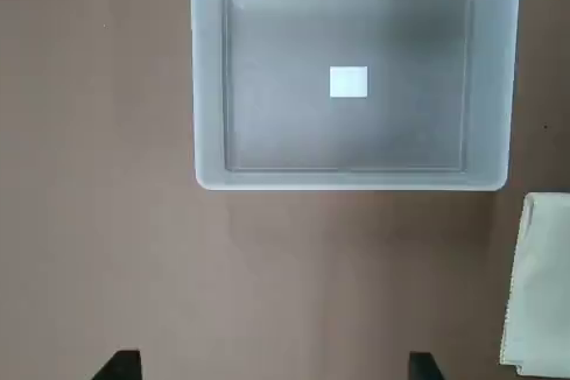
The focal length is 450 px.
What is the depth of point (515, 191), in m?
0.568
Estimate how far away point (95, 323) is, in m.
0.601
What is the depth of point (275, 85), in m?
0.556
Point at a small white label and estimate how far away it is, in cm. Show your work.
Position in the image: (347, 78)
Endpoints: (330, 82), (366, 82)
Size in the image = 366 − 330 = 36 px
Physical size ≈ 4.4 cm
Distance = focal length × physical size / size in the image = 450 × 4.4 / 36 = 55.0 cm
